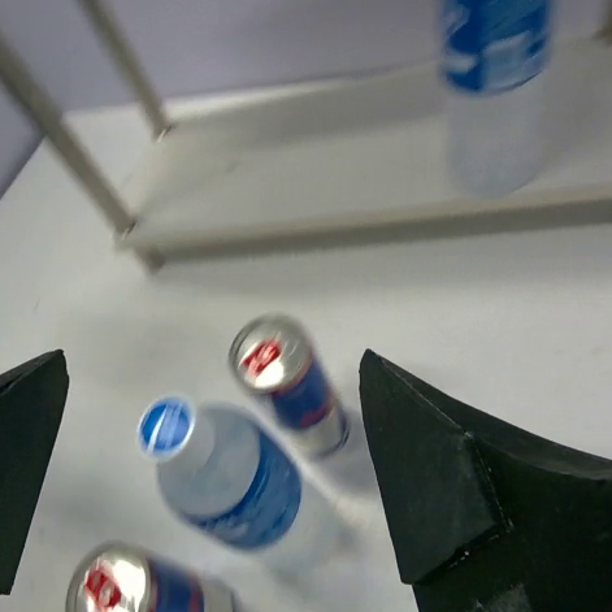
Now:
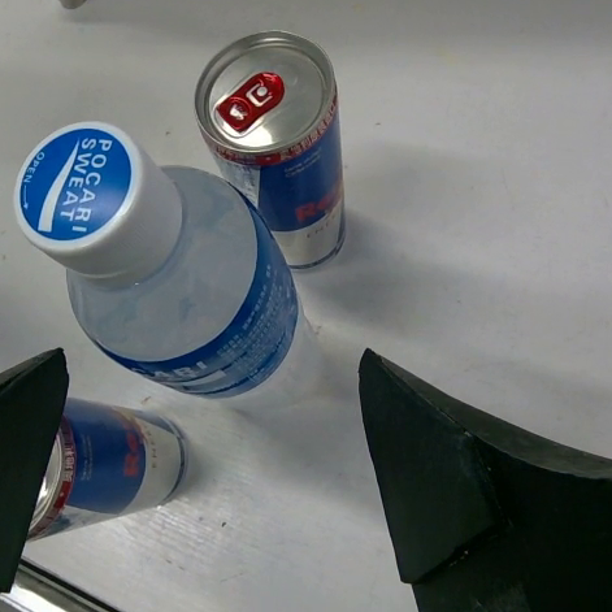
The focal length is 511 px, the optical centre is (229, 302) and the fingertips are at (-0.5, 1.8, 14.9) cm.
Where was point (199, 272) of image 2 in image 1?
[226, 466]
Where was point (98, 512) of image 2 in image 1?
out of view
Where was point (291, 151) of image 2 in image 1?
[286, 387]
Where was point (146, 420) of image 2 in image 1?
[207, 581]
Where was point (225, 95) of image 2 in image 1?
[245, 356]
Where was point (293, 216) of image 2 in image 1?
[301, 422]
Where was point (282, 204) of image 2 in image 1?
[292, 416]
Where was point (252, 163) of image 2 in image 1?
[265, 394]
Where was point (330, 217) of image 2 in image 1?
[329, 419]
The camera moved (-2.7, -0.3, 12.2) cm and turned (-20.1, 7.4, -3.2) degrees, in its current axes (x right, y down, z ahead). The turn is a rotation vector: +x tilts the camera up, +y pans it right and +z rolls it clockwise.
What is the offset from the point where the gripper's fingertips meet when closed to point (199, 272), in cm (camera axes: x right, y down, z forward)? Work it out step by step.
Match in image 1: (226, 466)
Lens distortion: small
Without the rotation = (226, 466) rotated by (20.1, -7.4, 3.2) degrees = (157, 280)
Shift in x = 157 - 199 = -42 px
Pixels from centre = 157 - 229 = -72 px
Depth = (focal length × move right - pixels from centre × move ahead) / shift = (511 × (-2.7) - (-72) × 12.2) / (-42) = (-1379.7 - (-878.4)) / (-42) = -501.3 / (-42) = 11.9 cm
Right of the camera = (x - centre x) × depth / focal length = (199 - 229) × 11.9 / 511 = -0.7 cm
Down from the camera = (y - centre y) × depth / focal length = (272 - 302) × 11.9 / 511 = -0.7 cm
Offset = (right, down, depth) - fingertips = (-0.7, -0.7, 11.9) - (-0.5, 1.8, 14.9) = (-0.2, -2.5, -3.0) cm
If I closed now, would that point be between the fingertips? no
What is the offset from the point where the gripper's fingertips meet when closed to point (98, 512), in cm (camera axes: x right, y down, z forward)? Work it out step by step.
Match in image 1: out of view, so can't triangulate
Depth ≈ 20.0 cm
Right of the camera = (x - centre x) × depth / focal length = (98 - 229) × 20.0 / 511 = -5.1 cm
Down from the camera = (y - centre y) × depth / focal length = (512 - 302) × 20.0 / 511 = 8.2 cm
Offset = (right, down, depth) - fingertips = (-5.1, 8.2, 20.0) - (-0.5, 1.8, 14.9) = (-4.6, 6.4, 5.1) cm
If I closed now, would that point be between the fingertips? no
